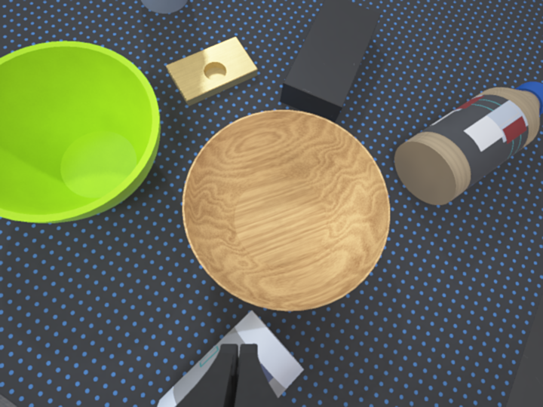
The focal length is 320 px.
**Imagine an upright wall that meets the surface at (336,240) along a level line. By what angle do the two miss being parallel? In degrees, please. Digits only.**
44

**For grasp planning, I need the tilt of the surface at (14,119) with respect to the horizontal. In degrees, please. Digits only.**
64

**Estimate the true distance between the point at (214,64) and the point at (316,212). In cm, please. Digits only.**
16

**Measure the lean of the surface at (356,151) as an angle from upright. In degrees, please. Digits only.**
12

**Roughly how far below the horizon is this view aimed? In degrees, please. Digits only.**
73

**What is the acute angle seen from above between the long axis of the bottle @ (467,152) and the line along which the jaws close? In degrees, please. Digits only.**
34

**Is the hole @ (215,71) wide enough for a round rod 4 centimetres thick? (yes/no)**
no

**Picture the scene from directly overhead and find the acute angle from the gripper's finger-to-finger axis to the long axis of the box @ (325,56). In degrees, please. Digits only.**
67

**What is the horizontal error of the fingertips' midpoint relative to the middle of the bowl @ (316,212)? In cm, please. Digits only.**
9

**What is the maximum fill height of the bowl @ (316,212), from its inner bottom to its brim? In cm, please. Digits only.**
5

